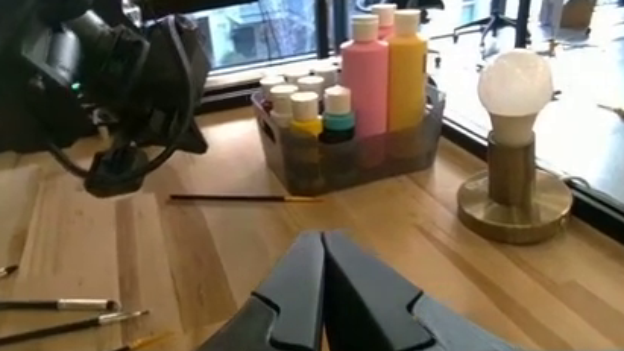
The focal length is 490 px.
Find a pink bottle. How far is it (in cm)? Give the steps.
Position in the image: (365, 50)
Endpoints: (364, 15), (364, 135)
Span in the image = 135 - 15 = 120 px
Physical span: about 12.5 cm
Distance = focal length * physical span / span in the image = 490 * 12.5 / 120 = 51.0 cm
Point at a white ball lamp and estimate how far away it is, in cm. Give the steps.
Position in the image: (512, 199)
Endpoints: (506, 242), (541, 57)
Span in the image = sqrt((541 - 506)^2 + (242 - 57)^2) = 188 px
Physical span: about 15.6 cm
Distance = focal length * physical span / span in the image = 490 * 15.6 / 188 = 40.7 cm
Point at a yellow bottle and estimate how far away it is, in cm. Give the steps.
Position in the image: (409, 44)
Endpoints: (407, 11), (407, 128)
Span in the image = 128 - 11 = 117 px
Physical span: about 12.4 cm
Distance = focal length * physical span / span in the image = 490 * 12.4 / 117 = 51.9 cm
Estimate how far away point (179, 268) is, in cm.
43.1
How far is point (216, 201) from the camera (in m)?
0.529
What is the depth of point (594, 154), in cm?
224.9
